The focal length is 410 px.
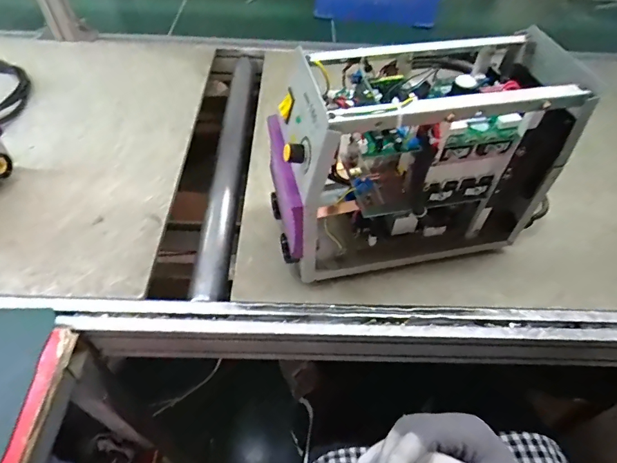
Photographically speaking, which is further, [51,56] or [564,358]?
[51,56]

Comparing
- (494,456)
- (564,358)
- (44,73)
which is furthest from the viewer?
(44,73)

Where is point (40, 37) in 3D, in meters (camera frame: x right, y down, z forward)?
(-0.570, -0.412, 0.878)

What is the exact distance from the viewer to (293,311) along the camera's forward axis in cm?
50.6

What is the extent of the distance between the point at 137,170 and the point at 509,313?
1.840ft

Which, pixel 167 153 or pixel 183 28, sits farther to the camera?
pixel 183 28

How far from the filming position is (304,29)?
103.1 cm

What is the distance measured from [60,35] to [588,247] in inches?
40.99

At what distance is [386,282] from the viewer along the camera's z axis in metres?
0.52

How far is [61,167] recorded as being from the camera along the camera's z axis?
638mm

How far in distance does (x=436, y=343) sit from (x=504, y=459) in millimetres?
179

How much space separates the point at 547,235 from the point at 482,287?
14.4cm

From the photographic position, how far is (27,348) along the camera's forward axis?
441mm

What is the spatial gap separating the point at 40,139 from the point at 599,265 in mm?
881

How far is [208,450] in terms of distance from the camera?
3.496ft

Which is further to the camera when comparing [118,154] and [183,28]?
[183,28]

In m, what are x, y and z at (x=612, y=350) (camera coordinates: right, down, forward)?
(0.376, 0.147, 0.510)

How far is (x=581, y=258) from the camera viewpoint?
58.8 centimetres

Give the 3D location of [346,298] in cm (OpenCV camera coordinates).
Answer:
(4.9, 8.5, 52.7)

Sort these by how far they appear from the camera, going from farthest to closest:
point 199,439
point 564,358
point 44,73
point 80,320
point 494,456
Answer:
point 199,439 > point 44,73 > point 564,358 > point 80,320 > point 494,456

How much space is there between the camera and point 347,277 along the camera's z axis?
0.53 m

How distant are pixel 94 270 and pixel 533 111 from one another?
53.2cm

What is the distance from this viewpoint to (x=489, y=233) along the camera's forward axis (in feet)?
1.89
